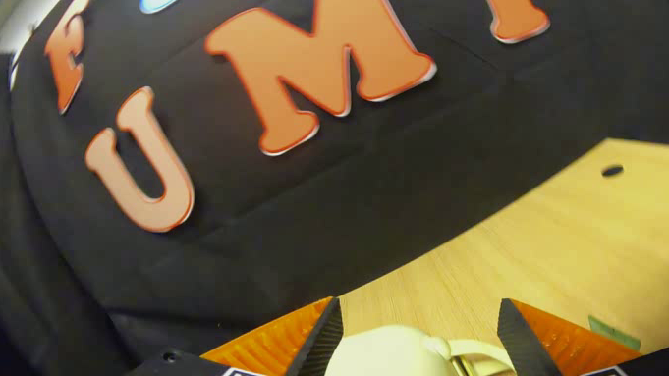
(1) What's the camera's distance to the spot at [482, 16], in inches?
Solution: I'd say 18.8 in.
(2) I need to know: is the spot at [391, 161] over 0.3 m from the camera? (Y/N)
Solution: Y.
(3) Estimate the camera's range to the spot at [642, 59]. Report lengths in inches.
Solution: Estimated at 17.3 in.
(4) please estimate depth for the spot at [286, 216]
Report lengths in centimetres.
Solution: It's about 65.0 cm away.
